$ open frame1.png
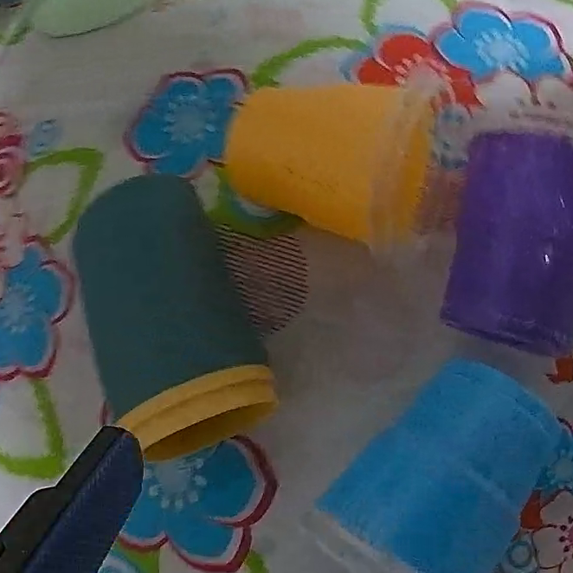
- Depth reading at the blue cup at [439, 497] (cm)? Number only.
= 14.7
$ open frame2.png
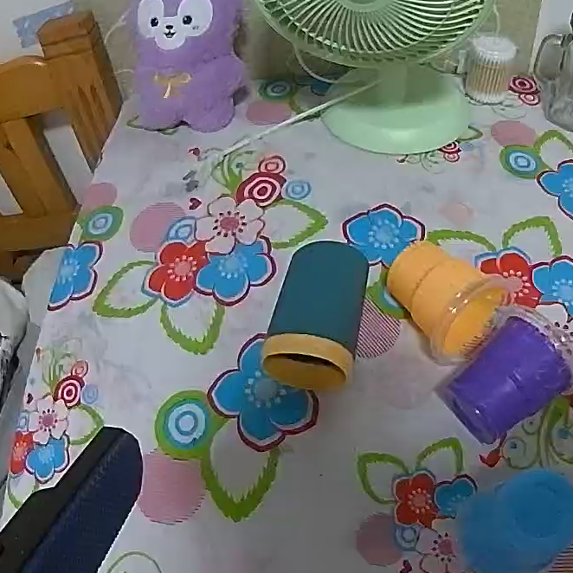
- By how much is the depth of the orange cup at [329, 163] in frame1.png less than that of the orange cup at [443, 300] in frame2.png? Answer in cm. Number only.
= 18.6
